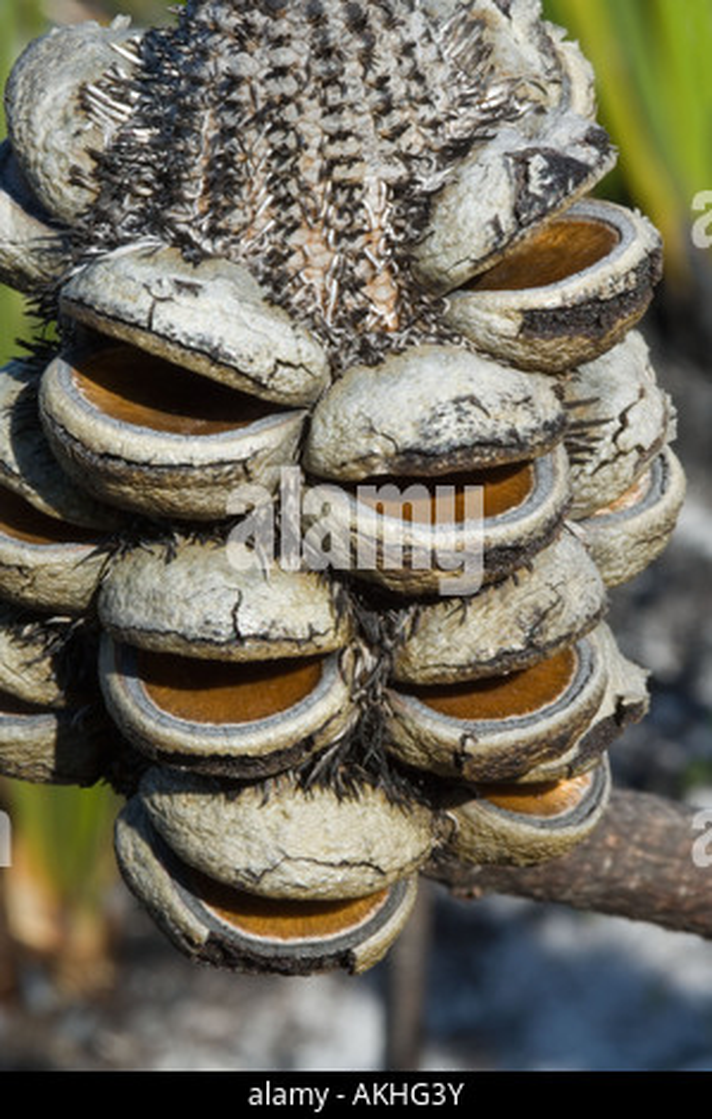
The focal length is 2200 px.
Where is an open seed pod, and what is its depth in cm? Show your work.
Location: (251, 915)
Endpoints: (125, 877), (386, 951)
Size in the image = sqrt((386 - 125)**2 + (951 - 877)**2) = 271 px
Actual size ~ 3.1 cm
Depth = focal length * actual size / size in the image = 2200 * 3.1 / 271 = 25.2 cm
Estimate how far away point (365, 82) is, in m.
0.229
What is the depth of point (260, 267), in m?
0.228
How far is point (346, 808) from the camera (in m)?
0.245
